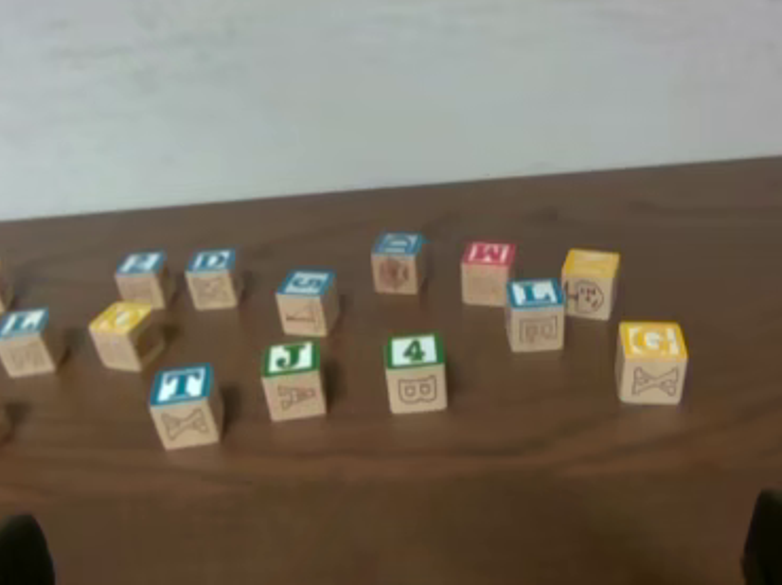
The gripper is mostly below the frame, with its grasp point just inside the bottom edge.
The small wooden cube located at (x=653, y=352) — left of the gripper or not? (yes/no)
no
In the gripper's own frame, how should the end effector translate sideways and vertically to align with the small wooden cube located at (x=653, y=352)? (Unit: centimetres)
Move the gripper 13.3 centimeters to the right and 8.6 centimeters down.
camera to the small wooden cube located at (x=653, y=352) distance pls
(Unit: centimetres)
33.9 centimeters from the camera.
